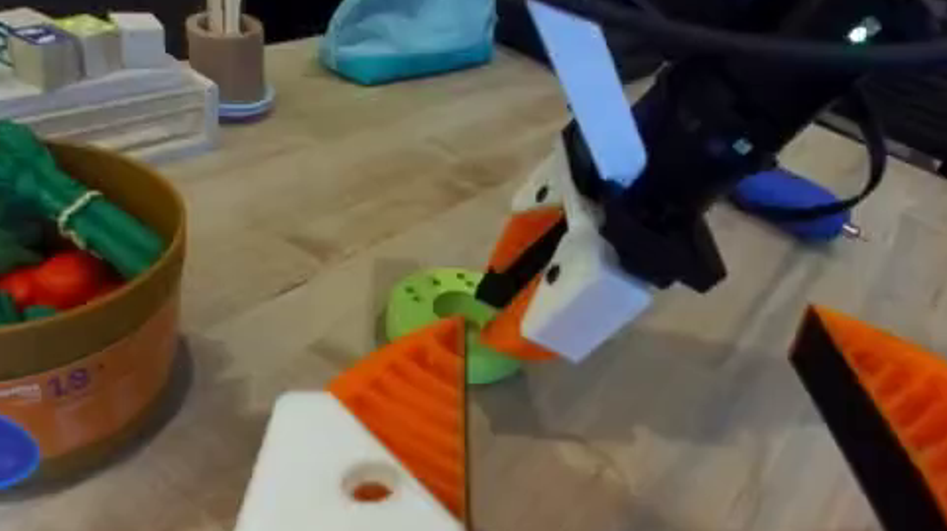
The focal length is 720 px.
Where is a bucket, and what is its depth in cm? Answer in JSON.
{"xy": [52, 384], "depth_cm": 26.0}
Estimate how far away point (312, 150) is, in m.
0.578
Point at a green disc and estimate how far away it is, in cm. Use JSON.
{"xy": [432, 297], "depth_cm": 42.6}
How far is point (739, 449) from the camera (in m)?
0.405
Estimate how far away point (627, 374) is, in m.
0.437
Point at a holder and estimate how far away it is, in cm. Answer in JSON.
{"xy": [225, 58], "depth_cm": 55.8}
